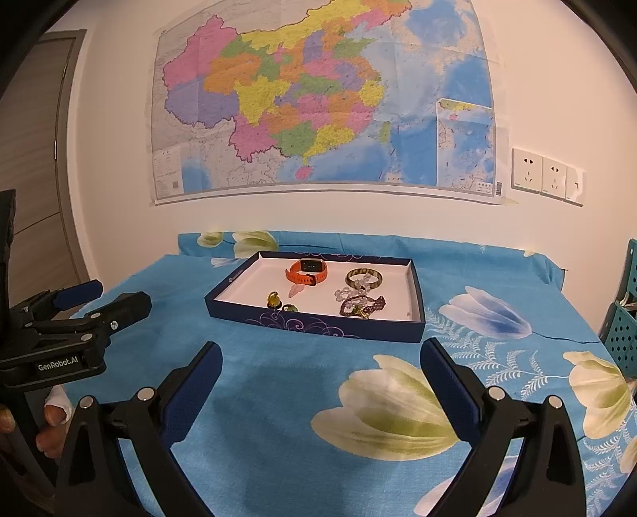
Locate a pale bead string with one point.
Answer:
(346, 293)

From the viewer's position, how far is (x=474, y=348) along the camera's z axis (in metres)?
0.246

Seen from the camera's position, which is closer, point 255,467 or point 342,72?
point 255,467

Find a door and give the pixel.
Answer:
(32,159)

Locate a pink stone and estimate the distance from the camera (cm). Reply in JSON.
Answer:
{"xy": [296, 291], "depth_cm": 38.8}

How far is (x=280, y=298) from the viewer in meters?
0.375

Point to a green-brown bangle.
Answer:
(364, 277)

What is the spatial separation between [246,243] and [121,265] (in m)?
0.746

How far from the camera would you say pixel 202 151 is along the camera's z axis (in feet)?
1.698

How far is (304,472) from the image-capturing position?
14.2 centimetres

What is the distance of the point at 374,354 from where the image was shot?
260 mm

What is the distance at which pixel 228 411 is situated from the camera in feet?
0.636

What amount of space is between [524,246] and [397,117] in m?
0.405

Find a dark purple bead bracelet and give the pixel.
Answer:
(364,307)

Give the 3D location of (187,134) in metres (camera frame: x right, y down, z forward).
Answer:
(-0.356, -0.379, 0.505)

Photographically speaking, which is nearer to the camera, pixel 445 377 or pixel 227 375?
pixel 445 377

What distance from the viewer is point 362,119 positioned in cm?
40.8

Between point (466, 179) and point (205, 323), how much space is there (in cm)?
54.1

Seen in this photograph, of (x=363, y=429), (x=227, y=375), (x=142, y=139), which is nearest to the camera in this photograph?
(x=363, y=429)

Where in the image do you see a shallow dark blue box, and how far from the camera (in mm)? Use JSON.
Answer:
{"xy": [319, 328], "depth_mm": 293}

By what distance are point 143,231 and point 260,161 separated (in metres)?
0.534

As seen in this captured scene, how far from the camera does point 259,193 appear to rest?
0.532 metres

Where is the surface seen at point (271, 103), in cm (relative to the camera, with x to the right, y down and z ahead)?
(-10.6, -37.5, 43.0)
